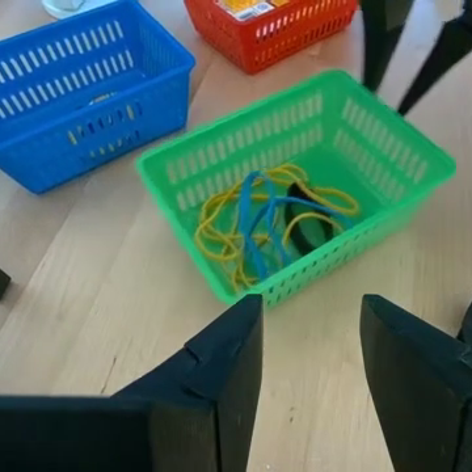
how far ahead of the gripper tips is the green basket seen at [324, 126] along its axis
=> Roughly 216 millimetres.
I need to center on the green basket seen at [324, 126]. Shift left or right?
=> Right.
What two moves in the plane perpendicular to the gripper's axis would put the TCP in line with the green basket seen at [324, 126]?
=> Right by 27 millimetres and up by 28 millimetres.
